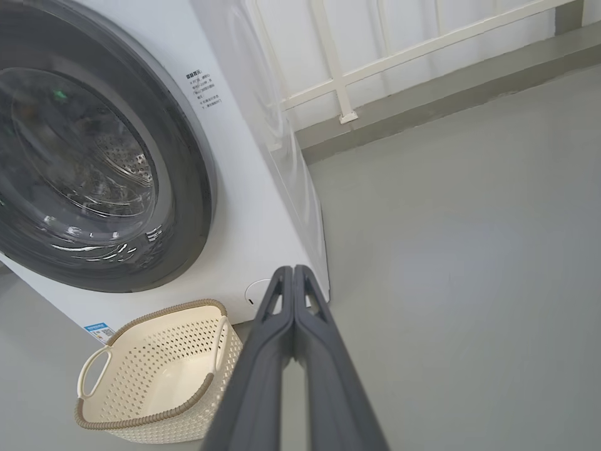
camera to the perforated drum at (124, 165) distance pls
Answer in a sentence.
From the lens, the perforated drum at (124, 165) is about 18.2 inches away.
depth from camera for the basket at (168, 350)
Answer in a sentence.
Seen from the camera, the basket at (168, 350) lies at a depth of 25.5 inches.
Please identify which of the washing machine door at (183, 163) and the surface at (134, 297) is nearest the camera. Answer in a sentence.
In this photo, of the washing machine door at (183, 163) and the surface at (134, 297), the one closer to the camera is the washing machine door at (183, 163).
